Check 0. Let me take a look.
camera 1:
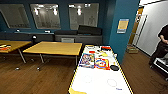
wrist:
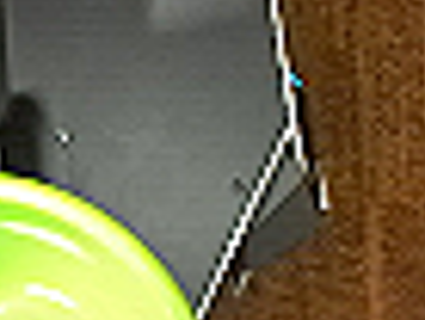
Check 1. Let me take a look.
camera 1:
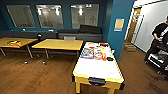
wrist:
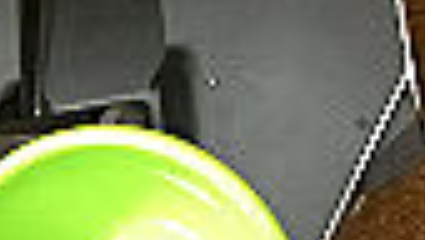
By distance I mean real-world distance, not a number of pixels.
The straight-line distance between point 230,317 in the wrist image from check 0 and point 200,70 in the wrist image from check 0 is 38.6 centimetres.
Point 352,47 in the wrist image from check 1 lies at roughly 40.5 centimetres from the camera.
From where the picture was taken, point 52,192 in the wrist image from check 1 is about 16.5 centimetres away.
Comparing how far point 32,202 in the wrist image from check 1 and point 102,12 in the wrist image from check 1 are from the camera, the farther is point 102,12 in the wrist image from check 1.
